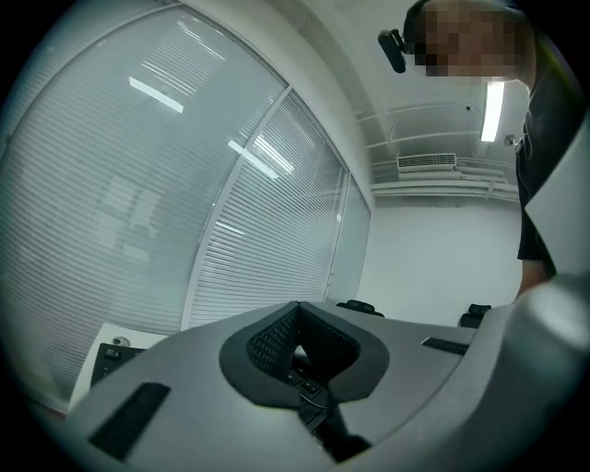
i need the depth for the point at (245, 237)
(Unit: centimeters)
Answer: Approximately 63.2 centimeters.
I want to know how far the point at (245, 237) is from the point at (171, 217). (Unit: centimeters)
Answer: Approximately 32.3 centimeters.
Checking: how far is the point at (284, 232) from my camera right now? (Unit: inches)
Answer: Approximately 31.6 inches.
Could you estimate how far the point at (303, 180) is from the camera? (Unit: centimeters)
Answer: Approximately 89.9 centimeters.
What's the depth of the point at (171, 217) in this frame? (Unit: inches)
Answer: Approximately 15.6 inches.
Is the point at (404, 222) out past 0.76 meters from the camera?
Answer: Yes.
